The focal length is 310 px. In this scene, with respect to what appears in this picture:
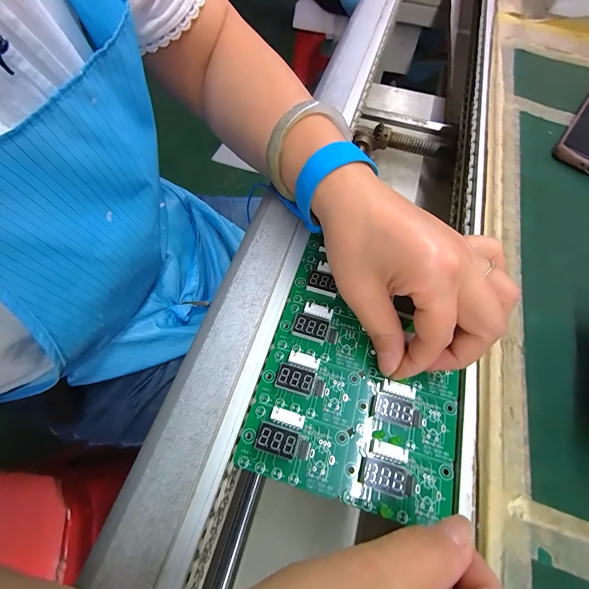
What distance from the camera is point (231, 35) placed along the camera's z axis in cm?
25.6

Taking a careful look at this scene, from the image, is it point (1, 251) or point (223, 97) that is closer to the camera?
point (1, 251)

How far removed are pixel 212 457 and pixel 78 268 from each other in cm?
14.5

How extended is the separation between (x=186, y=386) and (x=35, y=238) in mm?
118

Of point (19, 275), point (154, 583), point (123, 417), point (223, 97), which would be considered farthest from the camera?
point (123, 417)

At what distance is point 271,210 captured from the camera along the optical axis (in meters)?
0.252

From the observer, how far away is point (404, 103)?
0.557m

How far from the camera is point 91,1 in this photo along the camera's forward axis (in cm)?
17.7

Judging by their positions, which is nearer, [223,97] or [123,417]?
[223,97]

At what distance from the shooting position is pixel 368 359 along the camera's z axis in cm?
21.0

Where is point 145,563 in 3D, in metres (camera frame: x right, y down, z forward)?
(-0.071, 0.128, 0.148)

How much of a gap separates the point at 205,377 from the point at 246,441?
45 mm

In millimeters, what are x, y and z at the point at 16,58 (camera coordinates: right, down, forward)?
(-141, -120, 158)

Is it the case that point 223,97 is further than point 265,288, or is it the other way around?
point 223,97

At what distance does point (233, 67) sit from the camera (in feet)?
0.834

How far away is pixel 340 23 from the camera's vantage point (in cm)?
115.6

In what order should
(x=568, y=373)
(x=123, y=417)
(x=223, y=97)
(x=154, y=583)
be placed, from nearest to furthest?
(x=154, y=583) < (x=568, y=373) < (x=223, y=97) < (x=123, y=417)

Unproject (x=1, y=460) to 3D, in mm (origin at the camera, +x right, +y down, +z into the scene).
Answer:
(-391, 221, 414)

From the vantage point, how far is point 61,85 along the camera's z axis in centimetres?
17.8

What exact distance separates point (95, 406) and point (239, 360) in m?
0.237

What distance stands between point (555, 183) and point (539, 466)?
0.290 m

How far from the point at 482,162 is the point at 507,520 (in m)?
0.287

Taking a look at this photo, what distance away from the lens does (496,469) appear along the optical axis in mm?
171
